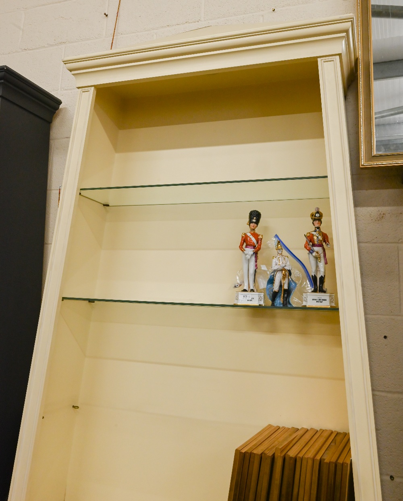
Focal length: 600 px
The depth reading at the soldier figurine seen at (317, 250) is 1.78 meters.
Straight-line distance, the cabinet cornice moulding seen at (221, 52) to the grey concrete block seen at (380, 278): 0.85 meters.
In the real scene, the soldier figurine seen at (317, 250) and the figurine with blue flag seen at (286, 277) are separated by 0.12 meters, point to point.
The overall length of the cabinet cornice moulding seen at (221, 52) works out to 0.89 meters.
